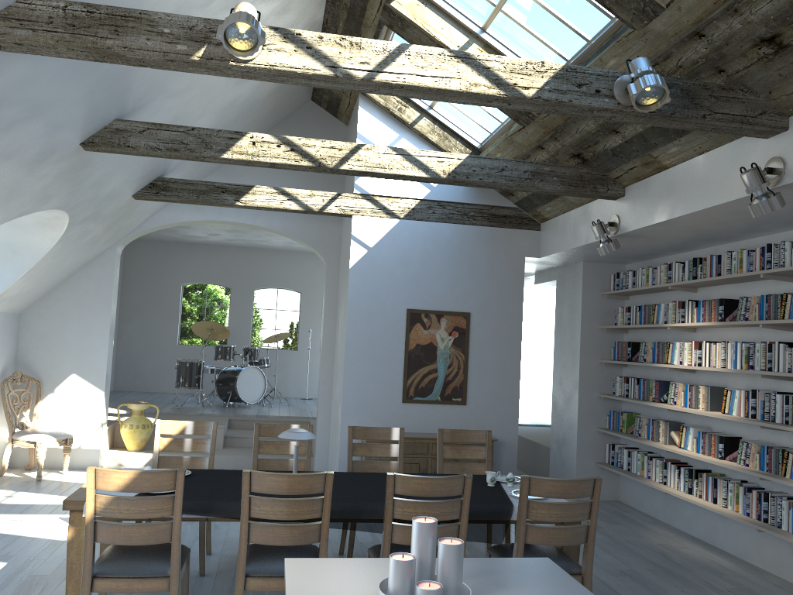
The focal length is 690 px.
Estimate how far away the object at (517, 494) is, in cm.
446.0
